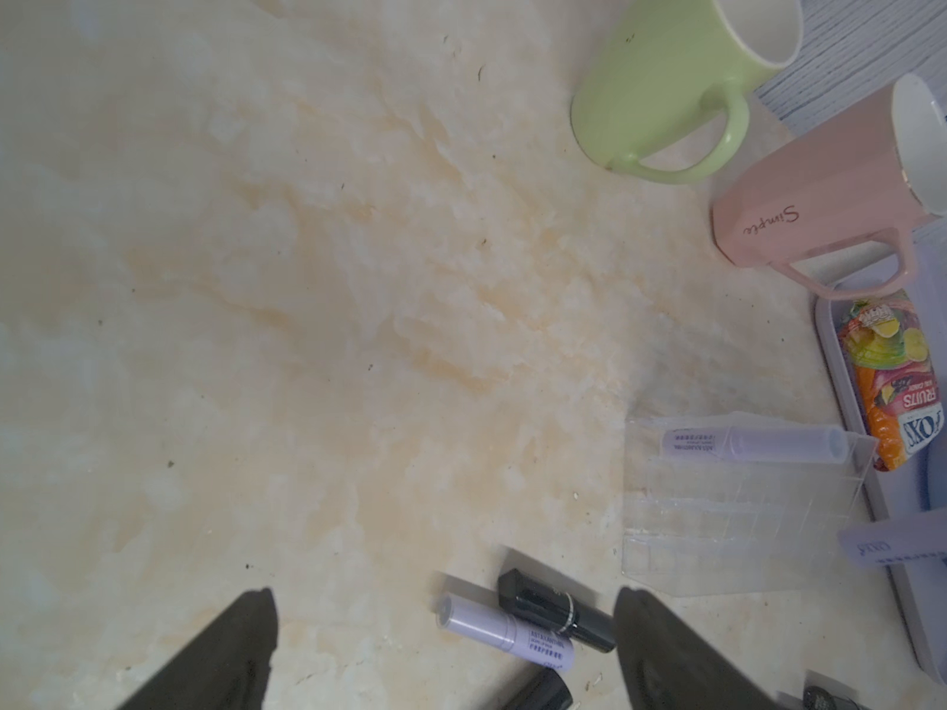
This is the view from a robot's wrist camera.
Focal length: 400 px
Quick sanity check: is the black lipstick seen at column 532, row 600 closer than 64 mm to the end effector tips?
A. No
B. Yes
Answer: A
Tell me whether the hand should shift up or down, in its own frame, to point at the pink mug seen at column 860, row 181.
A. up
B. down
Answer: A
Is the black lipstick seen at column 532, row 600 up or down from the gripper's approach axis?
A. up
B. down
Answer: B
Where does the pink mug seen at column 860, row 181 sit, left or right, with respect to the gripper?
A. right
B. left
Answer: A
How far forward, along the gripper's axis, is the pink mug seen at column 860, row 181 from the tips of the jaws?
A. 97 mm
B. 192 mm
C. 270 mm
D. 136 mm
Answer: B
